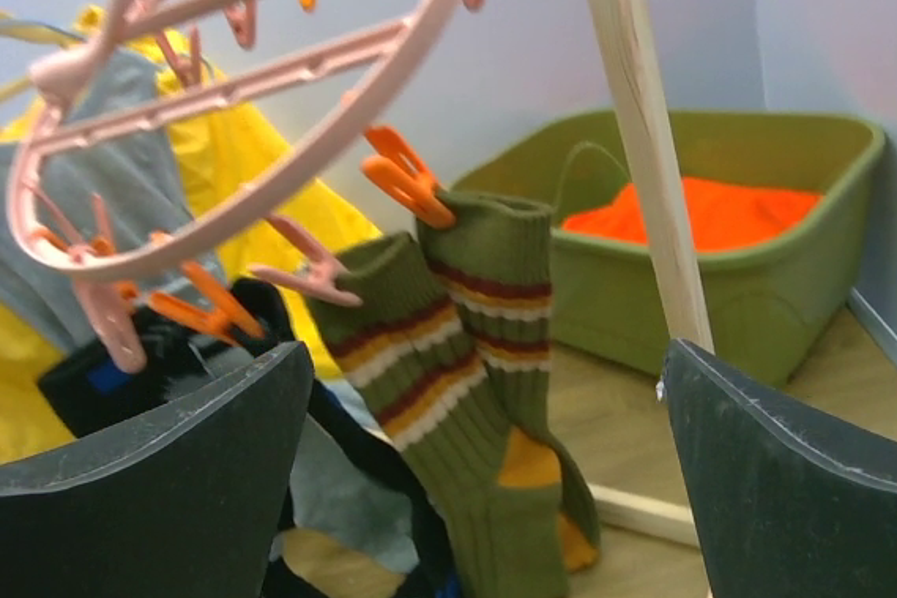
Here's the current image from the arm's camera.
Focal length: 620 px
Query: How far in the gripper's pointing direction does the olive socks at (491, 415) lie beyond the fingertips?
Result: About 10 cm.
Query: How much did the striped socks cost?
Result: The photo doesn't show what the socks cost, so I can't tell.
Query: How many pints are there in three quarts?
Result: There are six pints in three quarts.
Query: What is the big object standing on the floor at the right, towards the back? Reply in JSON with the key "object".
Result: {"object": "plastic tub"}
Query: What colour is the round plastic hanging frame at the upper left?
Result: The hanging frame is pale pink.
